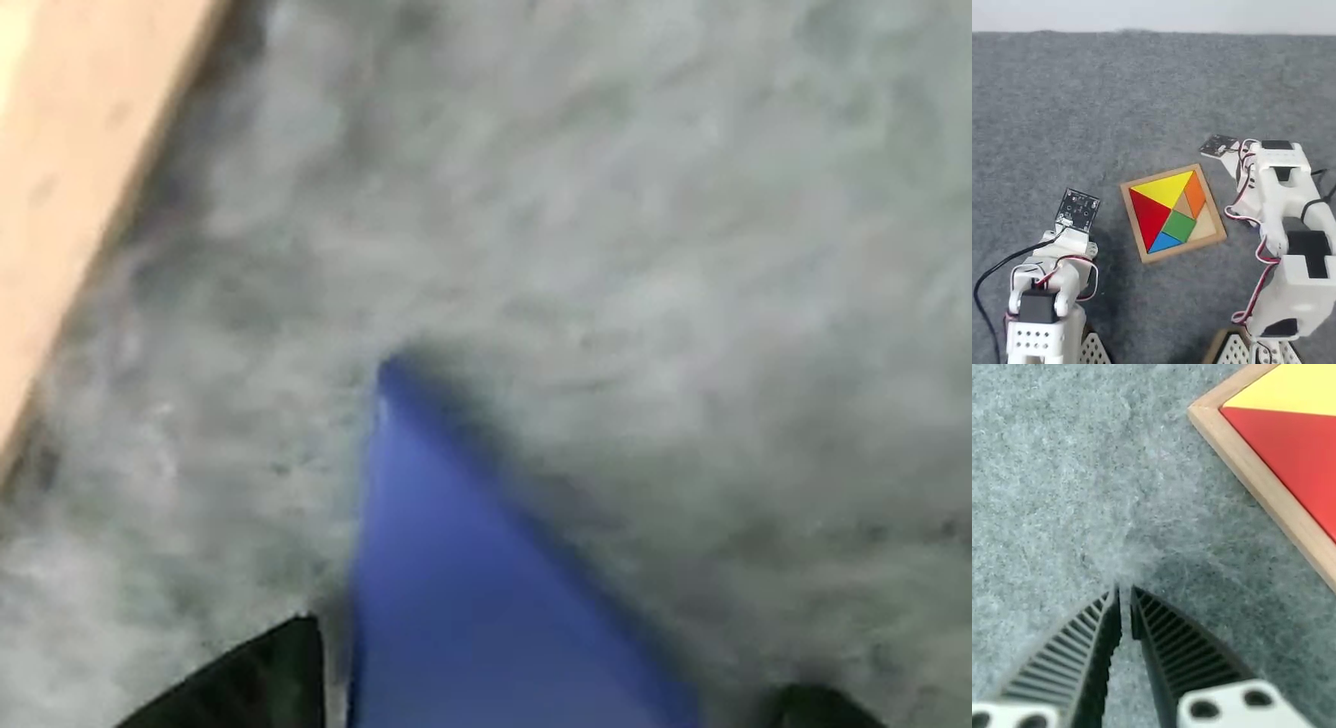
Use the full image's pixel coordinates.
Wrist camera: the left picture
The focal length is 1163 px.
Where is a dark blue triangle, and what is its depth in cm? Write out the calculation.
Location: (480, 654)
Opposite edges: (353, 639), (677, 669)
Apparent size = sqrt((677 - 353)^2 + (669 - 639)^2) = 325 px
Actual size ≈ 3.4 cm
Depth = focal length * actual size / apparent size = 1163 * 3.4 / 325 = 12.2 cm
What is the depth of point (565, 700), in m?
0.122
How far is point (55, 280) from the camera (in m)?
0.102
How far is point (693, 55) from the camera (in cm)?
8.9
